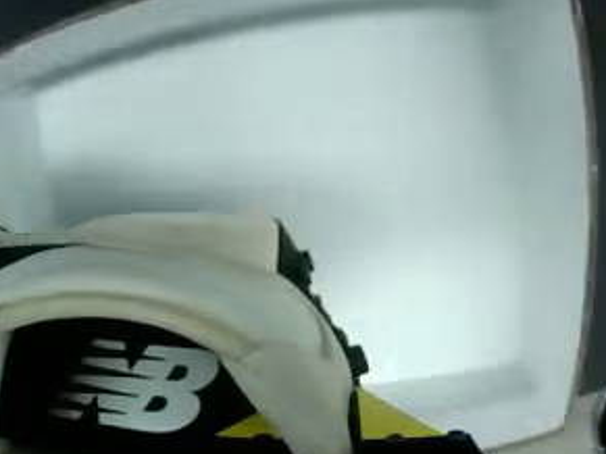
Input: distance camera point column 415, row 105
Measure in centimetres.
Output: About 29.0 centimeters
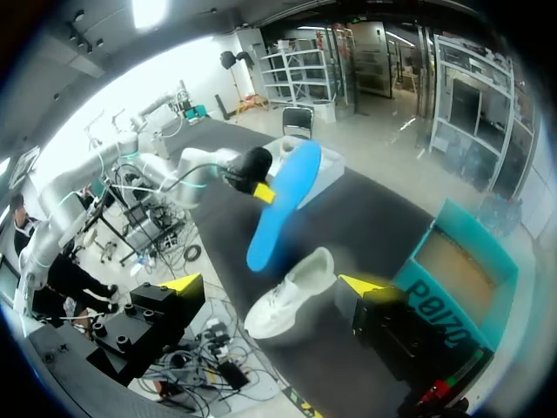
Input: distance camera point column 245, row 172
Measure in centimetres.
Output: About 39.6 centimeters
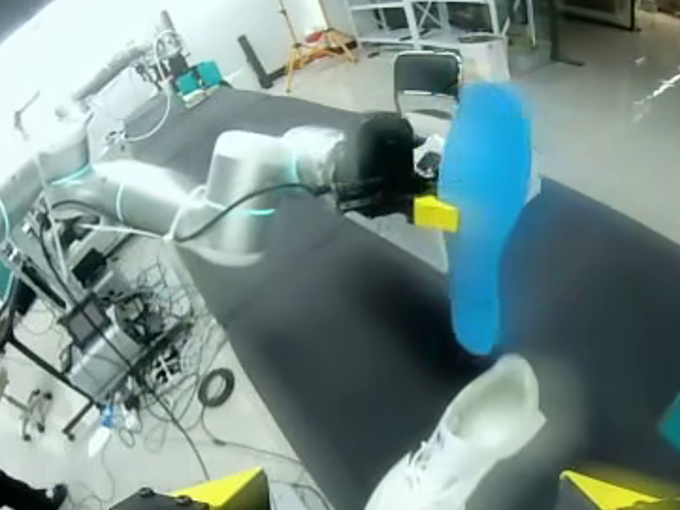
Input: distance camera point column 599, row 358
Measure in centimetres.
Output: About 45.1 centimeters
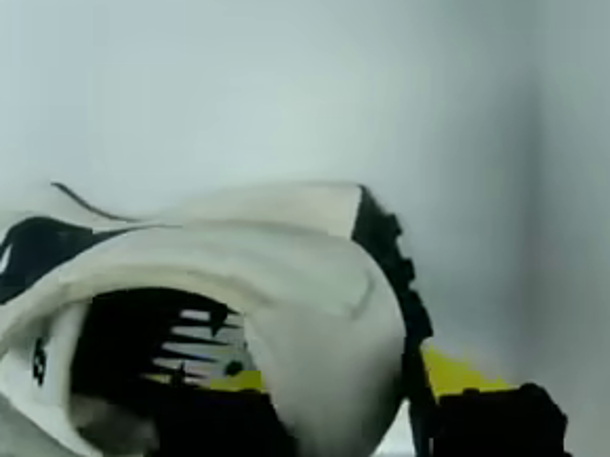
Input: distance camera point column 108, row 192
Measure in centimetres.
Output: About 20.2 centimeters
